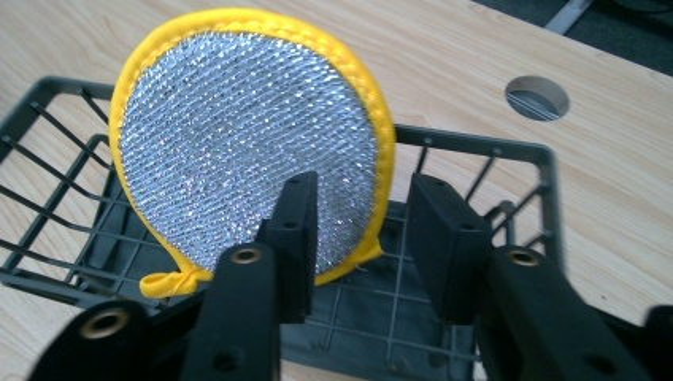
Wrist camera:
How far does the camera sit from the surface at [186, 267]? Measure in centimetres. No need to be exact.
16

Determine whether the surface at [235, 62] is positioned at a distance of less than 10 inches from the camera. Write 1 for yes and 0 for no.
1

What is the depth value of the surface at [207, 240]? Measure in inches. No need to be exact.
6

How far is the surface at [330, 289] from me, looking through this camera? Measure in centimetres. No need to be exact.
19

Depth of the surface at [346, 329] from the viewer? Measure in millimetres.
183

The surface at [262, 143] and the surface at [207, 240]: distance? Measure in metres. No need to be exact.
0.05

